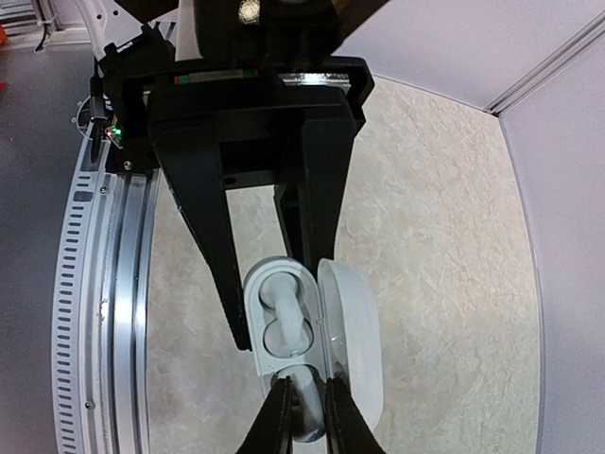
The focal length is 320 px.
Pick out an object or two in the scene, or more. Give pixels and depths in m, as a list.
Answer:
- white earbud (306,409): 0.089 m

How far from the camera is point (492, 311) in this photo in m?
0.494

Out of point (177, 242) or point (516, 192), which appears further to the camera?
point (516, 192)

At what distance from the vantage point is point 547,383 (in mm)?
497

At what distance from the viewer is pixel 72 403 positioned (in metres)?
0.281

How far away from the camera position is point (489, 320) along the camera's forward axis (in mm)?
487

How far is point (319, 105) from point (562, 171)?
2.269ft

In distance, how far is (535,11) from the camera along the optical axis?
0.412 m

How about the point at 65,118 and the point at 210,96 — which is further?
the point at 65,118

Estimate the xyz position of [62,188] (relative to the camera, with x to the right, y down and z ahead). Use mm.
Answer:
(-327, -50, 352)

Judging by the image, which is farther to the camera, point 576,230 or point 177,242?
point 576,230

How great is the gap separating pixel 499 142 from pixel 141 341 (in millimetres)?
792

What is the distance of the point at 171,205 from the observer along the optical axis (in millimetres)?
393

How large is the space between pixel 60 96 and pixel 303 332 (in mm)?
534

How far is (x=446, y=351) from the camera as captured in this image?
44.5cm

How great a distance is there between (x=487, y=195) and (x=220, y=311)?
0.532 m

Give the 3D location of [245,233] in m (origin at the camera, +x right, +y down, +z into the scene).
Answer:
(-0.075, 0.009, 0.412)

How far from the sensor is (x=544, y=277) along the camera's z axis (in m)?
0.561
